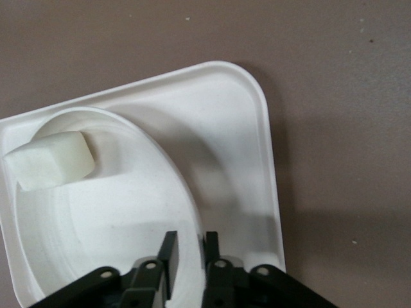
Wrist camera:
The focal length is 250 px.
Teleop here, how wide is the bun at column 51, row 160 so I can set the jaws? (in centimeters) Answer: 3.9 centimeters.
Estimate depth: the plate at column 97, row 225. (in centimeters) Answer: 22.5 centimeters.
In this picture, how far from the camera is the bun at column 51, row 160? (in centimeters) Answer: 17.9 centimeters.
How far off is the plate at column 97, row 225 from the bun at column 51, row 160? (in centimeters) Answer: 7.6 centimeters.
